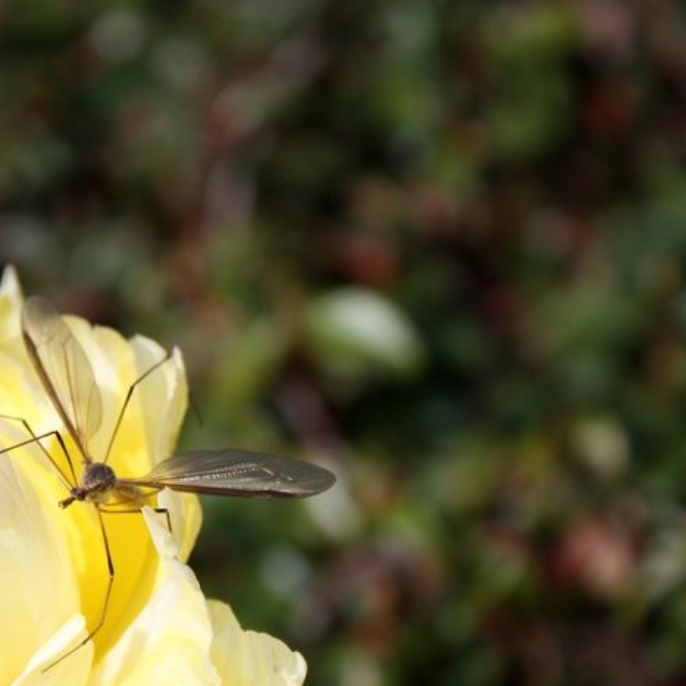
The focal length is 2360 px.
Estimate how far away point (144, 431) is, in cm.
24.4
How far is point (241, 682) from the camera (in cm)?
23.0
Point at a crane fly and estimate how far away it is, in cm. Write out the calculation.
Pixel: (141, 489)
Endpoints: (24, 345), (312, 495)
Size in pixels = √((312 - 24)² + (495 - 345)²) = 325 px
True size ≈ 3.3 cm
Depth = focal length · true size / size in pixels = 2360 · 3.3 / 325 = 24.0 cm
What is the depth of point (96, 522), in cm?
24.4
